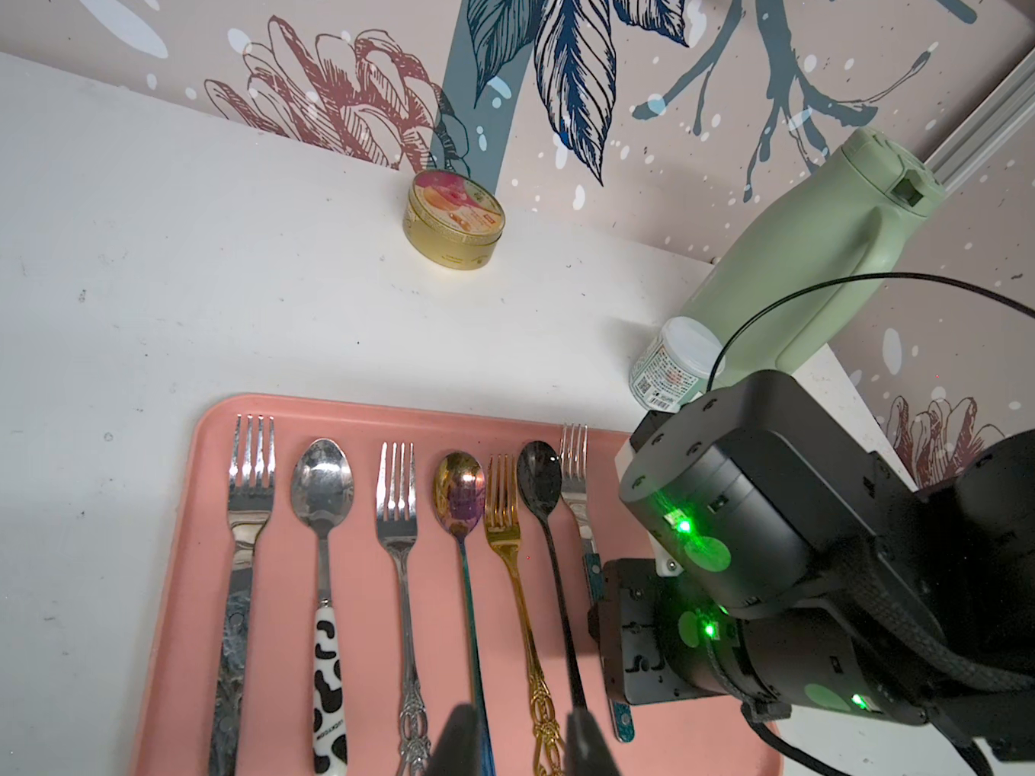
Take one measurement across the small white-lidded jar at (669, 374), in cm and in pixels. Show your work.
Physical size ~ 9.2 cm
Edge pixels: (645, 406), (705, 327)
Apparent size = sqrt((705 - 645)**2 + (406 - 327)**2) = 99 px
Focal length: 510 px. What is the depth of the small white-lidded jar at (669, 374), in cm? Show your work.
Distance from the camera = focal length * physical size / apparent size = 510 * 9.2 / 99 = 47.4 cm
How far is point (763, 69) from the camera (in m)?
0.609
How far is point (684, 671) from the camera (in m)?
0.248
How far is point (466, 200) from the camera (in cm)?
52.1
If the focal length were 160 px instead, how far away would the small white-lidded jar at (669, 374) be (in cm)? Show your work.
Distance from the camera = focal length * physical size / apparent size = 160 * 9.2 / 99 = 14.9 cm
